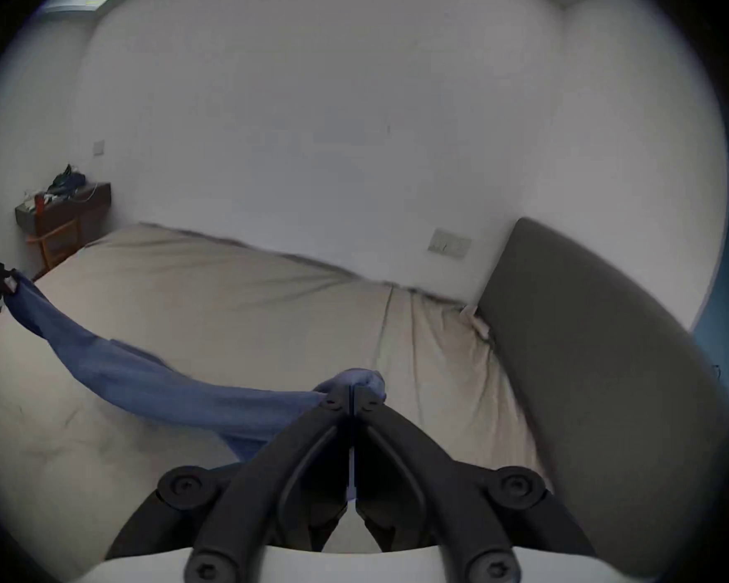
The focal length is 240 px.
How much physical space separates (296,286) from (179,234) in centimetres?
71.7

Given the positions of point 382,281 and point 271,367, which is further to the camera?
point 382,281

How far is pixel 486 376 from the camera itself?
2.257ft

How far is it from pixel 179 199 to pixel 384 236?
103.2 cm

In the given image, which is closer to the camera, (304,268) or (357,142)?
(357,142)

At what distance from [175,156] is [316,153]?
28.59 inches

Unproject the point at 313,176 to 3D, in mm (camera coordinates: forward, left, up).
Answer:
(848, 196, 454)

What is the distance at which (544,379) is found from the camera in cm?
54.2

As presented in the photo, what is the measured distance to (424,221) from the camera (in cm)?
92.7

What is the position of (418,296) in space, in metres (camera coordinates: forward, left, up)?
(1.034, -0.239, -0.023)

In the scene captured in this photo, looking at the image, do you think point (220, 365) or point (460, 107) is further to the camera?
point (460, 107)

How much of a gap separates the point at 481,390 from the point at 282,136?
114.0cm

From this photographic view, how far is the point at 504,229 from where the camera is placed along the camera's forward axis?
915mm

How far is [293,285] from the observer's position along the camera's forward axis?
84.2 centimetres

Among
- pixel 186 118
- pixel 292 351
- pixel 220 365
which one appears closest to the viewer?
pixel 220 365

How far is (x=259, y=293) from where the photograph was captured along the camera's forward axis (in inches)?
29.32

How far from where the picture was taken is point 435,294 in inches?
43.01

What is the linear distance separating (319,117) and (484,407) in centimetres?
112.2

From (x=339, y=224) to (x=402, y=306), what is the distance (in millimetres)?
420

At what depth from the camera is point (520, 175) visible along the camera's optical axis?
2.581 feet

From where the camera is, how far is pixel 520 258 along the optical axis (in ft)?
2.657

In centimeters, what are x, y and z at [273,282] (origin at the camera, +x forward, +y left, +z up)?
(81.6, 32.9, 3.1)

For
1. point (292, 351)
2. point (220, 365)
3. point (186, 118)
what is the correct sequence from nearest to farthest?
point (220, 365)
point (292, 351)
point (186, 118)
